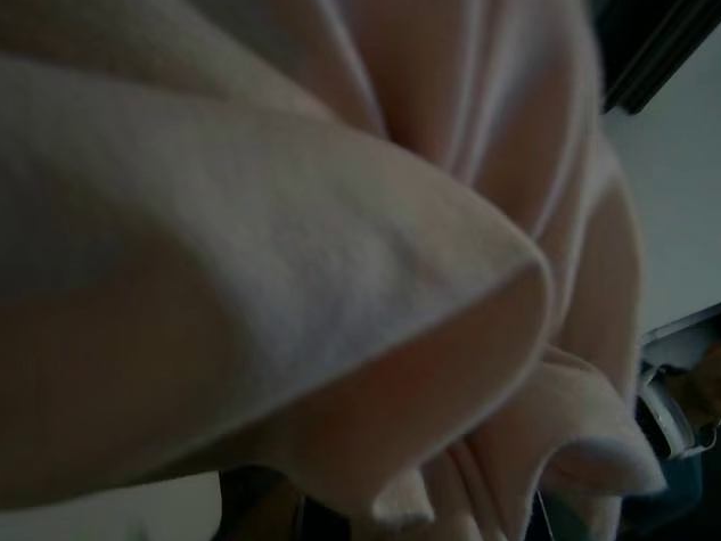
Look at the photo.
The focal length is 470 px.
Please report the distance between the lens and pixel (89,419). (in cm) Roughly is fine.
Pixel (89,419) sits about 6 cm away.
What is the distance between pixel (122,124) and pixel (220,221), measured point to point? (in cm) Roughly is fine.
Somewhere around 2 cm.
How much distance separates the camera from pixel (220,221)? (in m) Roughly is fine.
Approximately 0.06 m.
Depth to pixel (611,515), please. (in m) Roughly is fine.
Looks like 0.09 m.
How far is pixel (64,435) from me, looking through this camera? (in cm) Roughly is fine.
That's 6 cm.
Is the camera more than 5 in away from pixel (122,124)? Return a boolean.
False
